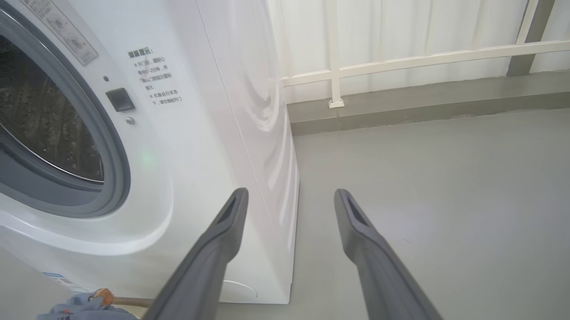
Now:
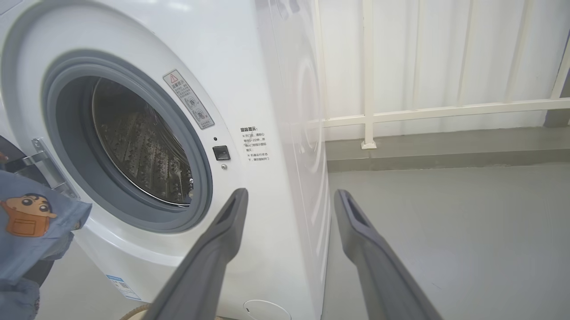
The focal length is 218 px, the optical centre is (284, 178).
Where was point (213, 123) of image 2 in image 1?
[96, 54]
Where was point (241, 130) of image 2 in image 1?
[130, 55]
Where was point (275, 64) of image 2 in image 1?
out of view
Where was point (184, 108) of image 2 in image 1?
[52, 36]
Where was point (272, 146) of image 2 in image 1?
[182, 80]
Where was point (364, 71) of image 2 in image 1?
[327, 18]
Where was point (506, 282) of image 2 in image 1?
[475, 230]
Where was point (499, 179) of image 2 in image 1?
[466, 130]
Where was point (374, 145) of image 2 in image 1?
[341, 103]
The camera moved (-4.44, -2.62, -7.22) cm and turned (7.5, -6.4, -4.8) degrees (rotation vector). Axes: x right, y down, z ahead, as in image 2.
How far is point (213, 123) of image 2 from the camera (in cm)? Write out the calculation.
In image 1: (96, 54)
Lens distortion: too large to triangulate
Depth ≈ 29.8 cm
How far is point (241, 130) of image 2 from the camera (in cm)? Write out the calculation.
In image 1: (130, 55)
Lens distortion: small
Without the rotation = (130, 55) rotated by (-7.5, 6.4, 4.8) degrees = (180, 87)
Disparity in x = 180 − 241 = -61 px
Pixels from centre = 180 − 284 = -104 px
Depth = (focal length × move right − pixels from centre × move ahead) ÷ disparity = (218 × (-4.44) − (-104) × (-7.22)) ÷ (-61) = (-967.92 − 750.88) ÷ (-61) = -1718.8 ÷ (-61) = 28.2 cm
